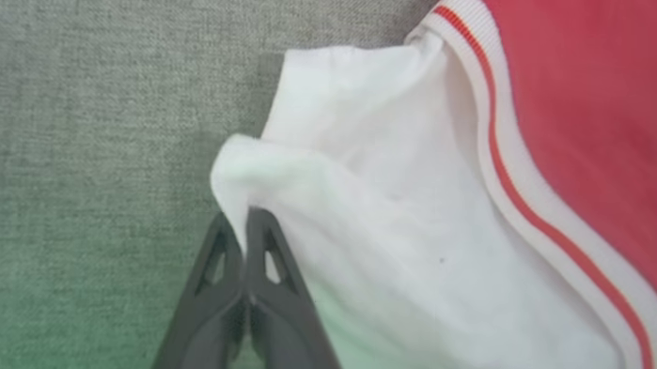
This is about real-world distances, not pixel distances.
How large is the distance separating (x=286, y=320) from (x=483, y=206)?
0.253 feet

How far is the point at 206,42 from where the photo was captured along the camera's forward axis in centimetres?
11.6

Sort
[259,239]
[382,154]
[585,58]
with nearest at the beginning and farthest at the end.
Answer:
[259,239], [382,154], [585,58]

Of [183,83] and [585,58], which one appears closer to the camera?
[183,83]

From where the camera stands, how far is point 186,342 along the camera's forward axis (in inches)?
2.56

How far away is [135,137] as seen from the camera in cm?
10.7

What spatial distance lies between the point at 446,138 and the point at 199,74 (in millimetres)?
69

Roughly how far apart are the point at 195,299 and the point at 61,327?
1.86 inches

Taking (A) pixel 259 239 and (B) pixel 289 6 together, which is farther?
(B) pixel 289 6

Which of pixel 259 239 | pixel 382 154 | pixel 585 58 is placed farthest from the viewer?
pixel 585 58

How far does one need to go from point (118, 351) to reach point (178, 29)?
80 mm

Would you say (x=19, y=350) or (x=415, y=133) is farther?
(x=415, y=133)

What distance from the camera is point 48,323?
3.81 inches

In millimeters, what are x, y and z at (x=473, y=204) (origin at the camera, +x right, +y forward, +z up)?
(37, 130, -5)

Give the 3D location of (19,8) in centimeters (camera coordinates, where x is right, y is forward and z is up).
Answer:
(-7.5, 9.9, 4.3)

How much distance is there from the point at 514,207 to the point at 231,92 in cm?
8.0

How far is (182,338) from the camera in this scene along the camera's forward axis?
2.58 inches

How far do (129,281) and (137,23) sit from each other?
64mm

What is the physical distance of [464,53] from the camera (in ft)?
0.407

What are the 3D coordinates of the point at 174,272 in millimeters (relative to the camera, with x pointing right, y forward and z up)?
(-37, 108, -21)

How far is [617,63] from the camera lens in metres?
0.172

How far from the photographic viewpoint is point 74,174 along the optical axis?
0.330 feet

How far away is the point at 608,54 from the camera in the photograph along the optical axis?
0.170 m
